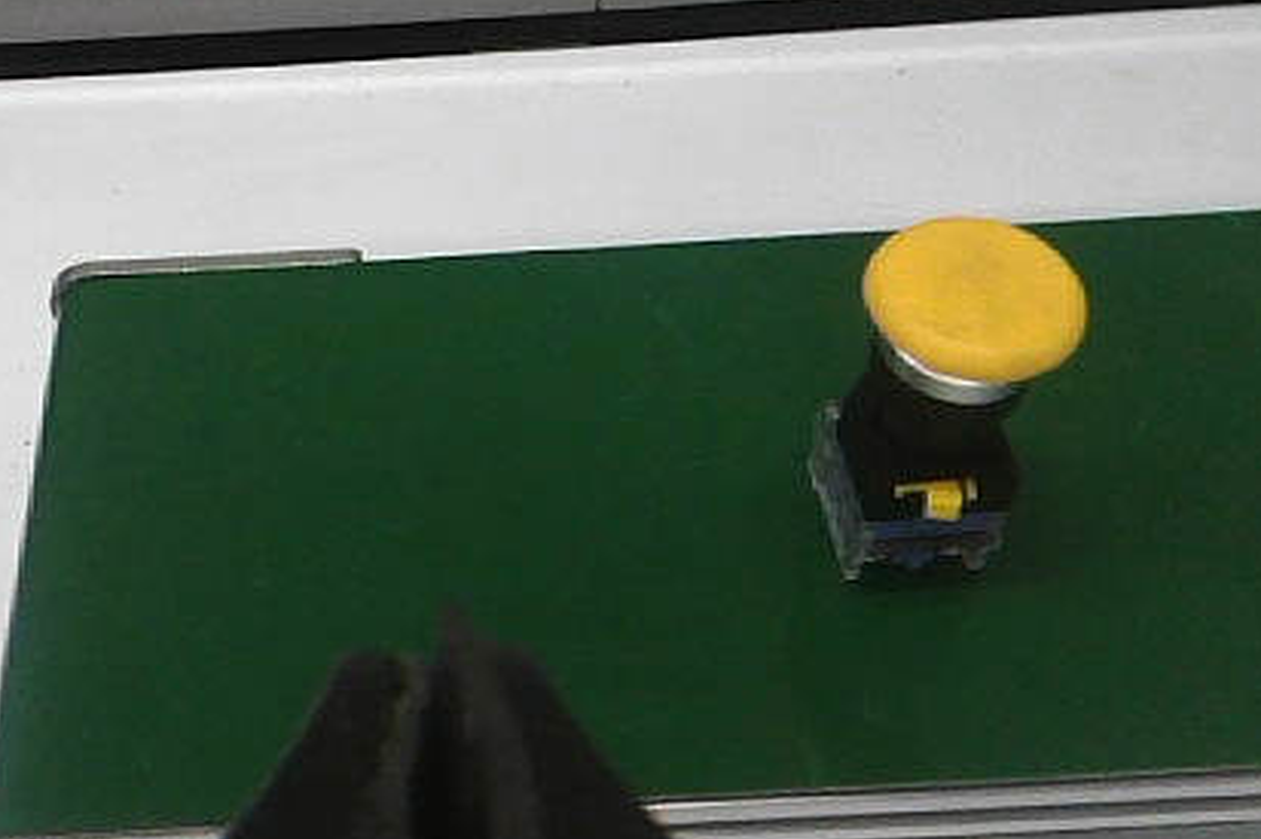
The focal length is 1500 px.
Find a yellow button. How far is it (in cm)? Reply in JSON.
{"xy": [969, 294], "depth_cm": 27.0}
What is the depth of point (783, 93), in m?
0.52
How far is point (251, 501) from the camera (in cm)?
33.6
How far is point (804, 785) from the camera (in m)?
0.29
